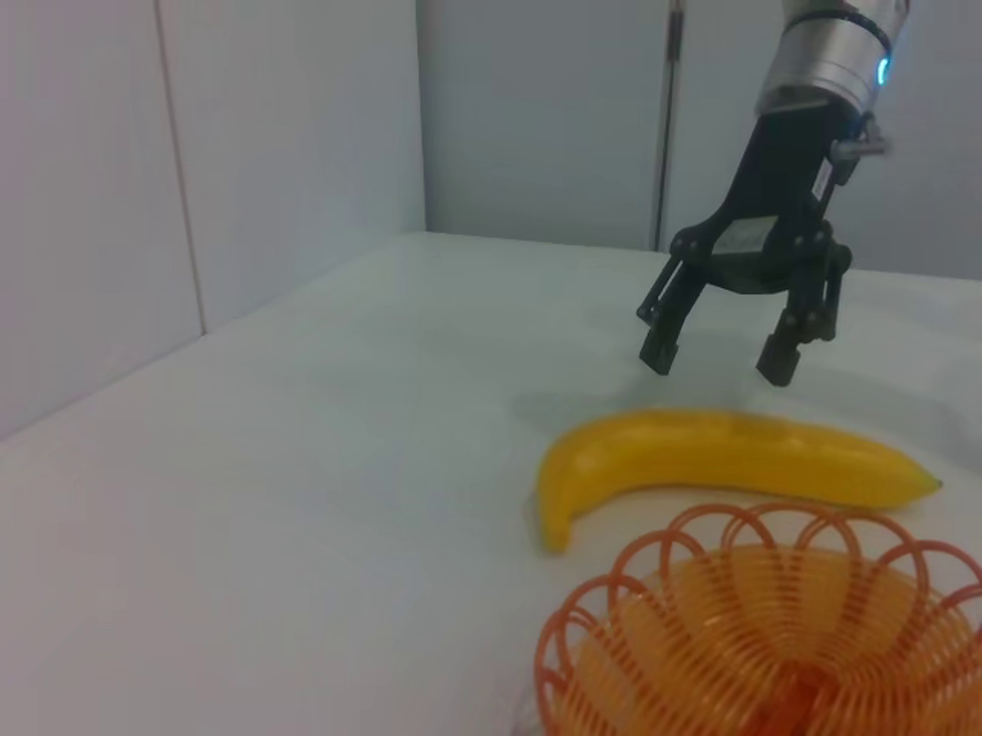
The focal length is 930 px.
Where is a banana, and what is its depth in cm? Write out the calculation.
Position in the image: (721, 462)
Opposite edges: (538, 489), (883, 445)
Apparent size = √((883 − 538)² + (489 − 445)²) = 348 px
Real size ≈ 16.7 cm
Depth = focal length × real size / apparent size = 930 × 16.7 / 348 = 44.6 cm
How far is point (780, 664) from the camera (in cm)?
33.1
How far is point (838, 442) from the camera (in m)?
0.449
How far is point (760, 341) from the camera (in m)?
0.661
